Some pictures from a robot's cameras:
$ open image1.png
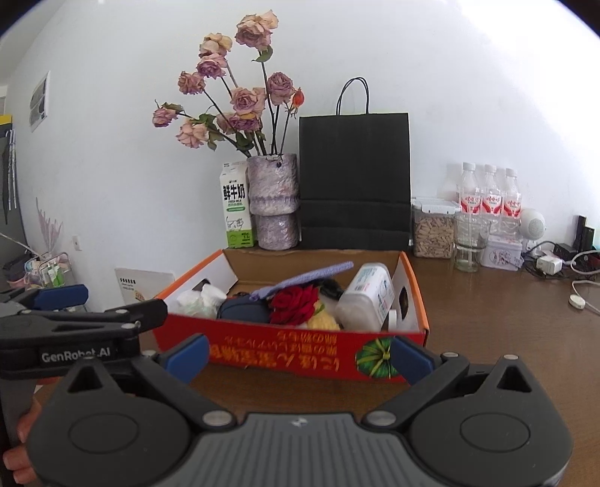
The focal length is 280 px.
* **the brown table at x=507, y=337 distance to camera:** 31 cm
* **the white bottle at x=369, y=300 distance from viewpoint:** 32 cm
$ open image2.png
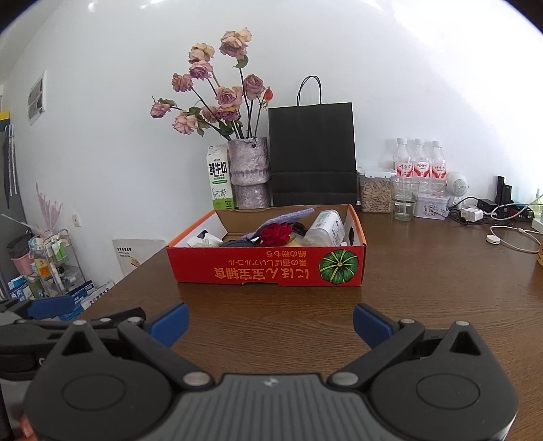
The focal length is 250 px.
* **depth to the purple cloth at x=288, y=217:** 42 cm
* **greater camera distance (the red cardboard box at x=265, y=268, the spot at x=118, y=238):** The spot at x=118, y=238
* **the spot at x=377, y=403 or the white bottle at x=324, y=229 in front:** The spot at x=377, y=403
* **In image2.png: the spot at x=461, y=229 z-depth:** 54 cm
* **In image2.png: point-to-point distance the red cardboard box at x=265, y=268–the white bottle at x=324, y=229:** 12 cm
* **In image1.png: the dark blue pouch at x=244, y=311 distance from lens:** 35 cm
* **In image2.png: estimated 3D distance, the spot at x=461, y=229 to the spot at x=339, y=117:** 46 cm
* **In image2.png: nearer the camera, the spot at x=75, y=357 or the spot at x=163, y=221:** The spot at x=75, y=357
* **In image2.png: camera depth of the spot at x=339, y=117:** 63 cm
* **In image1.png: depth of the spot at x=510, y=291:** 43 cm
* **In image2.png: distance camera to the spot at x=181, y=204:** 102 cm
